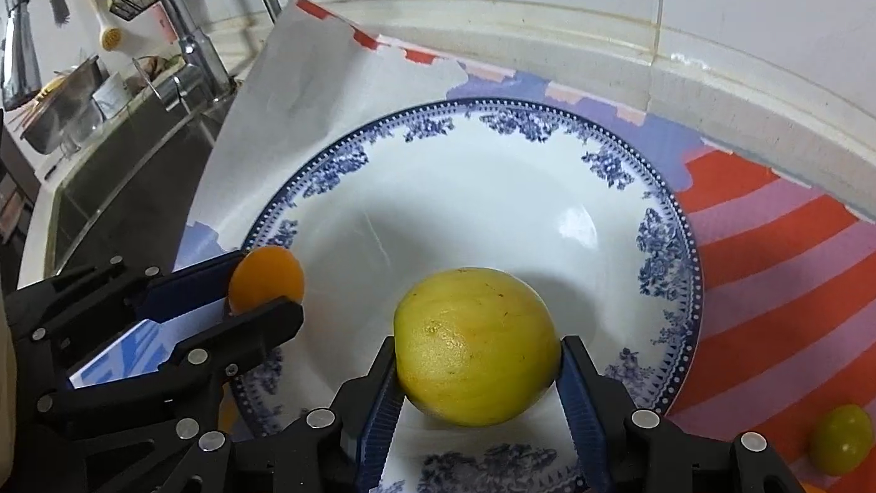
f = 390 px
Prompt: To retreat from the blue-rimmed white plate at column 663, row 235, should a gripper at the image's centre head left or right in the picture?
Response: left

Prompt: Viewed in portrait after a clockwise quarter-turn, does the blue-rimmed white plate at column 663, row 235 lie toward the bottom or top?
Response: bottom

